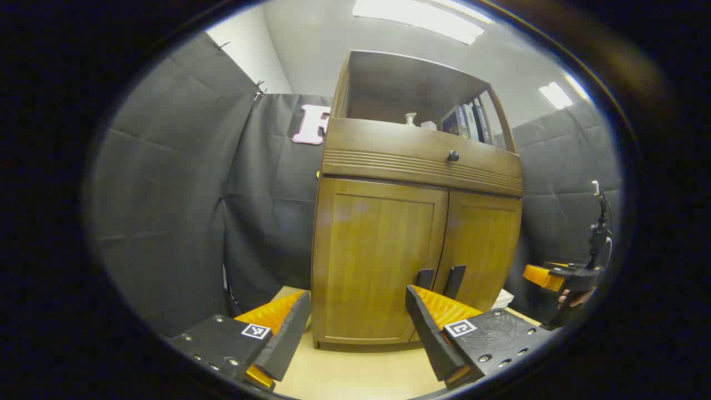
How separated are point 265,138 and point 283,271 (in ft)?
2.811

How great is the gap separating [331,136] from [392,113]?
2.086ft

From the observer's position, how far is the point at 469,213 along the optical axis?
0.341 metres

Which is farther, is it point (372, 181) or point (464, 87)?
point (464, 87)

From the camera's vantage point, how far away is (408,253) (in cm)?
33.5

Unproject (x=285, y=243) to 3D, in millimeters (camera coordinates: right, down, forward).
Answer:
(-347, 232, 840)

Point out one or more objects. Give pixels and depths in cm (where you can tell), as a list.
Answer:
- small pale vase (410, 118)
- small round dark knob (453, 156): 34.1 cm

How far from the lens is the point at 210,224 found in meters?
0.629

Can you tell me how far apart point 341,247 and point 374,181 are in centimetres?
15.8

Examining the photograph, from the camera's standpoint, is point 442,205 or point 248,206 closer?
point 442,205

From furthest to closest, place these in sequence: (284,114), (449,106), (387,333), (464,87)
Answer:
(284,114)
(449,106)
(464,87)
(387,333)

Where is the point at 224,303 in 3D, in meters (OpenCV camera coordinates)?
(-0.666, 0.588, 0.591)

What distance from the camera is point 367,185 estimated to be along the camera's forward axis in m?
0.338

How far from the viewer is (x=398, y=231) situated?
0.336 metres

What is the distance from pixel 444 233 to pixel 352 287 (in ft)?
0.759

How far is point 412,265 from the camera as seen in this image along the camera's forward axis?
0.334 meters

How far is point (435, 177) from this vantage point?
34.2cm

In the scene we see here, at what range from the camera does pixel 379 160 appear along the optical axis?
1.128ft
